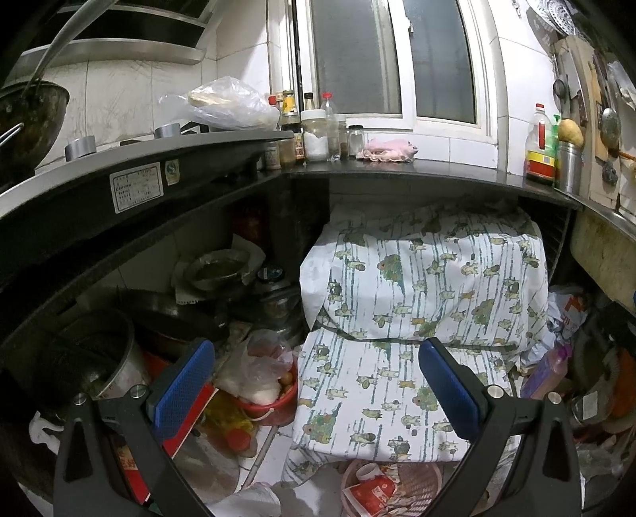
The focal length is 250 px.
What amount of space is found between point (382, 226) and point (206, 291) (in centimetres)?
57.5

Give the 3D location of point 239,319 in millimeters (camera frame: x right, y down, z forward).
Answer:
(-244, 159, 723)

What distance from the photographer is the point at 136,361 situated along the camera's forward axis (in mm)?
312

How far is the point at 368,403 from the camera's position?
19.45 inches

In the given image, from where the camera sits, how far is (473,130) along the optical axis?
69.8cm

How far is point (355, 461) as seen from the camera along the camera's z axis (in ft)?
1.465

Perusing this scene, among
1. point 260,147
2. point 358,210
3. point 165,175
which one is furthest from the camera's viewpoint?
point 358,210

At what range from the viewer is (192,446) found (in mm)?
424

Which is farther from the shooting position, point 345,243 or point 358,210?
point 358,210

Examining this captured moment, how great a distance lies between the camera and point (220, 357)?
627 millimetres

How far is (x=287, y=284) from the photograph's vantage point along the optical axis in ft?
2.118

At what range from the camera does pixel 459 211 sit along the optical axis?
25.63 inches

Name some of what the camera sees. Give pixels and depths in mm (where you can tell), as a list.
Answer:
- red wrapper [374, 494]
- patterned cloth [417, 303]: 600 mm
- dark counter [397, 171]: 469 mm
- red bucket [274, 410]: 589 mm
- clear plastic bag [258, 366]
- pink plastic basket [413, 482]

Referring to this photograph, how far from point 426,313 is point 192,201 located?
57.7 centimetres

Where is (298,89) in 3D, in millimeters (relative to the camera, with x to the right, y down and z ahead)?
(-75, -704, 778)

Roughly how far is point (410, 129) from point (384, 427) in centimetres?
93.7

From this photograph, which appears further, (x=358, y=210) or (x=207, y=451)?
(x=358, y=210)

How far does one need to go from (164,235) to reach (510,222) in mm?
792
